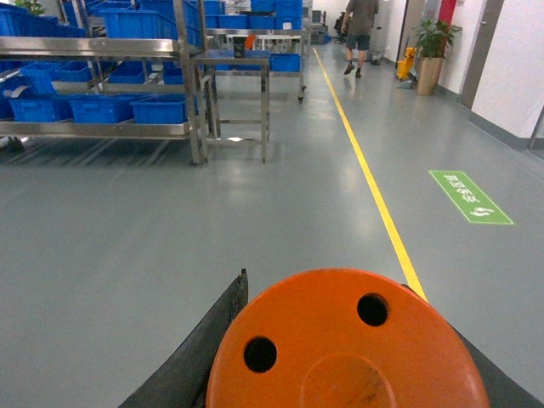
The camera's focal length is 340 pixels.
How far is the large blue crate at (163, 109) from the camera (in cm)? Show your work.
True size ≈ 35.7 cm
Edge pixels: (133, 109), (185, 109)
Apparent size = 185 − 133 = 52 px
Distance = focal length × true size / apparent size = 340 × 35.7 / 52 = 233.4 cm
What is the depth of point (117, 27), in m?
2.115
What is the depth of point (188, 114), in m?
2.508
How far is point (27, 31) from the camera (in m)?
2.229
